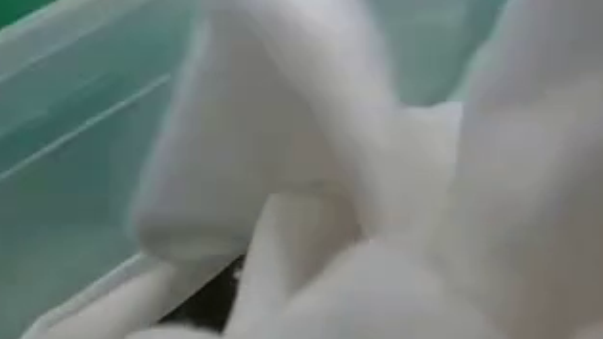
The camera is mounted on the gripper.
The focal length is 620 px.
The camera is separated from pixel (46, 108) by 24.5 cm.
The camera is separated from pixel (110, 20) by 24.4 cm.
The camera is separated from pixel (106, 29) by 24.4 cm.
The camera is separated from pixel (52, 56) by 24.5 cm.
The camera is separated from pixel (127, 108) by 24.2 cm.
